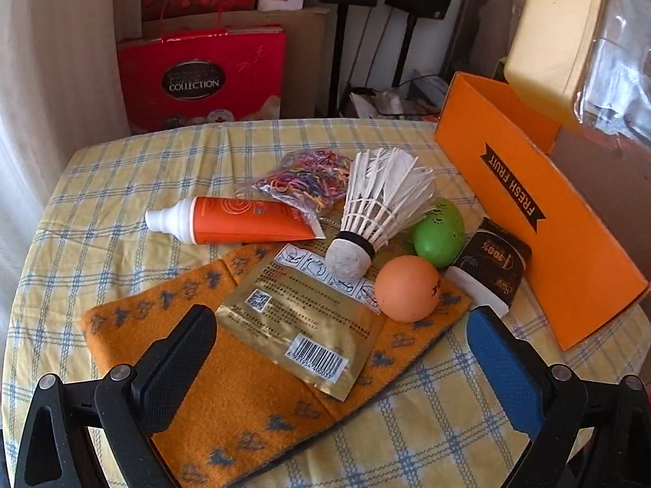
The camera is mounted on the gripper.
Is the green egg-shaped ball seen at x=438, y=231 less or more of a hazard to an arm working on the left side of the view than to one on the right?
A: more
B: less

B

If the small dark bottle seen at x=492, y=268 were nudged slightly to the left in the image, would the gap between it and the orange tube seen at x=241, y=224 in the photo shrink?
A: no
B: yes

B

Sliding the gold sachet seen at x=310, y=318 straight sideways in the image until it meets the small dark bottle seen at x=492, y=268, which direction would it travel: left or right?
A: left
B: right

B

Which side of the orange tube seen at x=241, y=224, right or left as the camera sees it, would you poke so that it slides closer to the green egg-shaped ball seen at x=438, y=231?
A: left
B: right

A

